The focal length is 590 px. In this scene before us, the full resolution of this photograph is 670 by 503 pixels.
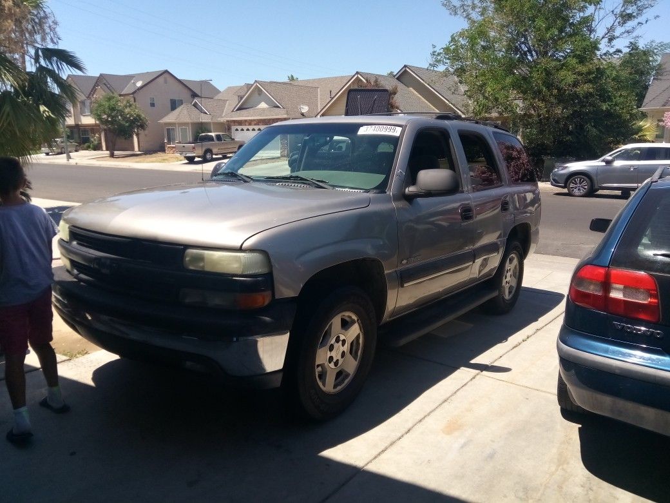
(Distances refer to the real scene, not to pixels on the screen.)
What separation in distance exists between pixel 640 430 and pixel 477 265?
6.20ft

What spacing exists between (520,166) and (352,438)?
385 cm

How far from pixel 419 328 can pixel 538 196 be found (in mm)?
2933

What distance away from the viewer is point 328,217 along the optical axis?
356cm

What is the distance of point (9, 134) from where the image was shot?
8898 millimetres

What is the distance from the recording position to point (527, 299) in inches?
270

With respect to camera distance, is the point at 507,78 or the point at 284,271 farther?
the point at 507,78

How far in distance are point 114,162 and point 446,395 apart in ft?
134

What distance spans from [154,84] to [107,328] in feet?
177

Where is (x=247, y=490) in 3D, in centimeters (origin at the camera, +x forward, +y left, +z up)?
(306, 45, -123)

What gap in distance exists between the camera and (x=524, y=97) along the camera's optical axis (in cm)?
2306

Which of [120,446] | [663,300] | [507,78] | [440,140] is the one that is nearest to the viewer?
[663,300]

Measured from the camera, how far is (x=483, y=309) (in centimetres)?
617

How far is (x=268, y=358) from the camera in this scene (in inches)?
123

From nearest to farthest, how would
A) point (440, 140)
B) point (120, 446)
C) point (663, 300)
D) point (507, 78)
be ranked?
point (663, 300)
point (120, 446)
point (440, 140)
point (507, 78)

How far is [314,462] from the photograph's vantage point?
3324 mm

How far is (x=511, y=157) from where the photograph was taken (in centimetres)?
616

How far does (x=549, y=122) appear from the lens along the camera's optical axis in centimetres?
2294

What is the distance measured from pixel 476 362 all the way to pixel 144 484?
2789 mm

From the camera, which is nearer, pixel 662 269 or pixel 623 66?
pixel 662 269

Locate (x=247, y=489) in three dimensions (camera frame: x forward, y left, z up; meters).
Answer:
(3.07, 0.45, -1.23)

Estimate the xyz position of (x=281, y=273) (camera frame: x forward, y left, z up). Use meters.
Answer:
(3.16, 0.29, -0.12)

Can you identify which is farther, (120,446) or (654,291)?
(120,446)
